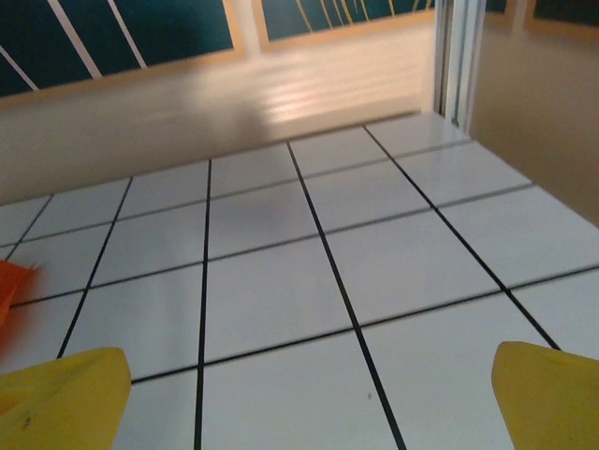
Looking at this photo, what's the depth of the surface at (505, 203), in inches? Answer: The camera is 12.2 in from the surface at (505, 203).
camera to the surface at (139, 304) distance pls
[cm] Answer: It's roughly 28.0 cm from the lens.
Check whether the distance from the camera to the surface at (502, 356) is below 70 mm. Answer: No
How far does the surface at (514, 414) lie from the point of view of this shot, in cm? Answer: Close to 8.4 cm.
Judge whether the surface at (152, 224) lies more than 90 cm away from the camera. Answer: No
